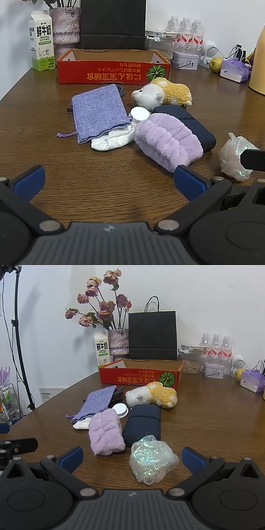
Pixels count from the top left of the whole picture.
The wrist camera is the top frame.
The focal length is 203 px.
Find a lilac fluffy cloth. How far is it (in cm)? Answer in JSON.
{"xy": [168, 143], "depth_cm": 25.3}
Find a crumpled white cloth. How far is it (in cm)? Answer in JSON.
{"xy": [111, 141], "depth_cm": 30.4}
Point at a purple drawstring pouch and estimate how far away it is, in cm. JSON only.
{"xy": [98, 112], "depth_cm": 37.2}
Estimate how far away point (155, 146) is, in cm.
25.7
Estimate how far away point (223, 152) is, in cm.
23.8
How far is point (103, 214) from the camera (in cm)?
20.4
